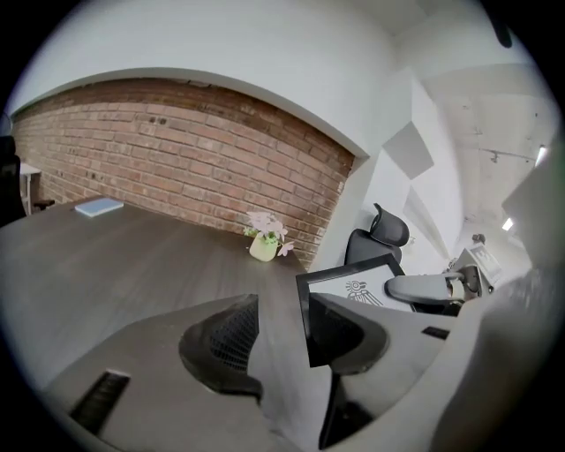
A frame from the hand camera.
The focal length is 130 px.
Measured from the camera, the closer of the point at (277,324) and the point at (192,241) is the point at (277,324).
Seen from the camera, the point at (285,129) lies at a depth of sixty centimetres.
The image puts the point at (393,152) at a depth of fifty-eight centimetres.
